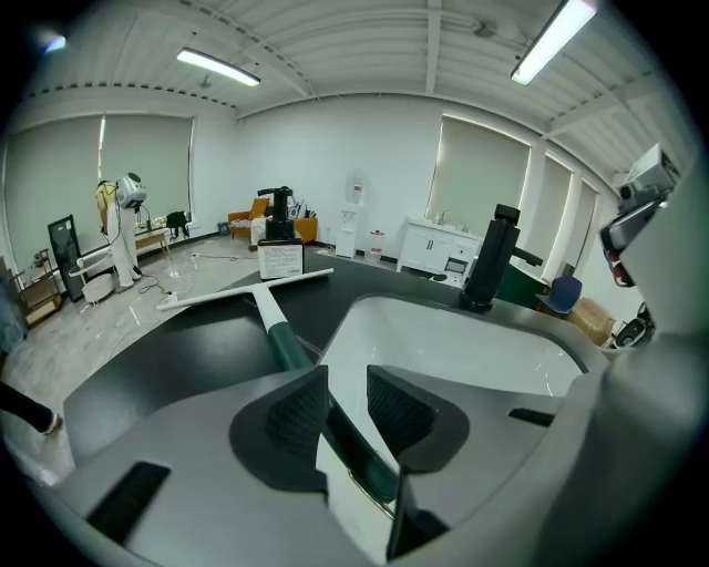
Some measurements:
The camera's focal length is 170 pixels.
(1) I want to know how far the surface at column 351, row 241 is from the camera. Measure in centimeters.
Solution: 263.8 centimeters
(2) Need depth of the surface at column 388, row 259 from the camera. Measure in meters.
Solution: 2.901 meters
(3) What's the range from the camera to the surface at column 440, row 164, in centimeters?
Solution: 209.6 centimeters
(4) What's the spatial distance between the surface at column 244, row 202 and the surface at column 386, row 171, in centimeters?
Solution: 316.0 centimeters
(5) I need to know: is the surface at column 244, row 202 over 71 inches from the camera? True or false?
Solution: True
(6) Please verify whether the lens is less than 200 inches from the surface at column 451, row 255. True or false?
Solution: True
